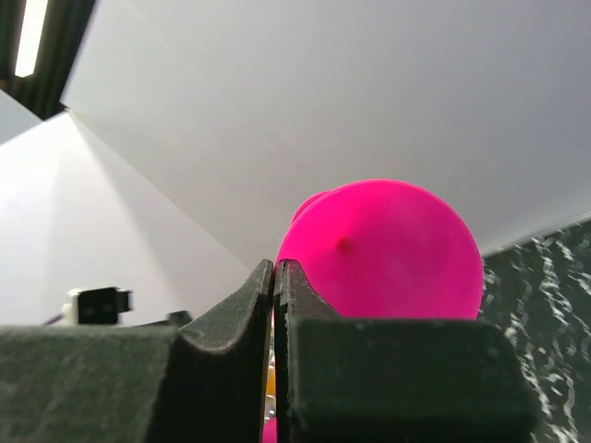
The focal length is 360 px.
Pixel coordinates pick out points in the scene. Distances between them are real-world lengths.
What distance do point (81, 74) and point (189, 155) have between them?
0.334 m

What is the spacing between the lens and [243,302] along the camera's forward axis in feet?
0.310

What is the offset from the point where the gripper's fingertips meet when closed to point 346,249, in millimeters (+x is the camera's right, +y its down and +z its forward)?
(29, -7, -2)

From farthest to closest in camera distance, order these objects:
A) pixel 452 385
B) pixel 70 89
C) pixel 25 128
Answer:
1. pixel 25 128
2. pixel 70 89
3. pixel 452 385

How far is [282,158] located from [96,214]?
0.499 meters

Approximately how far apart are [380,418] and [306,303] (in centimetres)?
6.5

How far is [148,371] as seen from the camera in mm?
31

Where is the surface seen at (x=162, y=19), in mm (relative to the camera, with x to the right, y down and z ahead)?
(-281, -433, 759)

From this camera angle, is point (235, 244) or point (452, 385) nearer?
point (452, 385)

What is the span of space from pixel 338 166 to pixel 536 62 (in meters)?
0.405

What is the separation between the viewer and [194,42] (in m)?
0.767

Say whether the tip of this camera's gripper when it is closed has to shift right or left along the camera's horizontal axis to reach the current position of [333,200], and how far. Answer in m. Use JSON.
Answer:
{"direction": "right", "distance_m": 0.023}

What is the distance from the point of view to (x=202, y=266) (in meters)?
1.061

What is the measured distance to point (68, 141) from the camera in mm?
955

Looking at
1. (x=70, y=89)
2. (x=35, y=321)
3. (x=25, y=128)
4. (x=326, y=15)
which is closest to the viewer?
(x=326, y=15)

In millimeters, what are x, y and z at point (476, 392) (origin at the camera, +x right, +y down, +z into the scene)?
(15, 14, 30)

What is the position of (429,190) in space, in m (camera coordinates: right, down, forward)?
(0.288, -0.074, 0.780)

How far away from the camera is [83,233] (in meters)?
0.888

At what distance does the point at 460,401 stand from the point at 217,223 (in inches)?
42.96

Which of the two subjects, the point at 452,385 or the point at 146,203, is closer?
the point at 452,385

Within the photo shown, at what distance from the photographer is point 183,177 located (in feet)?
3.350

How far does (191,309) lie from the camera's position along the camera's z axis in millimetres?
987

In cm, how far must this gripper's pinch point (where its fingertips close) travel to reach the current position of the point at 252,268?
103.7

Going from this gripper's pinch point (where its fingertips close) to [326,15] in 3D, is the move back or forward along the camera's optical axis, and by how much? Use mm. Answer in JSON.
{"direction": "forward", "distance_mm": 497}

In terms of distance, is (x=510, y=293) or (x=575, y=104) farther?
(x=510, y=293)

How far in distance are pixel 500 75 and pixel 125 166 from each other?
3.072 feet

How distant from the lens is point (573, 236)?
652mm
